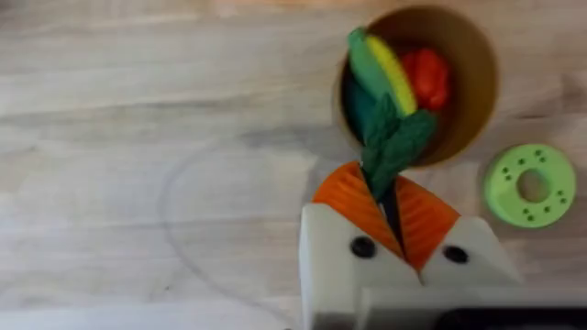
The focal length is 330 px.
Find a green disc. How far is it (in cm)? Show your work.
Pixel: (525, 214)
Opposite edges: (530, 144), (530, 226)
Span in the image = 226 − 144 = 82 px
True span ≈ 8.8 cm
Depth = focal length × true span / span in the image = 330 × 8.8 / 82 = 35.4 cm
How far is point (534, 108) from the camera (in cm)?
37.5
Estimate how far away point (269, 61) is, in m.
0.39
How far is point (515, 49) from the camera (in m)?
0.38
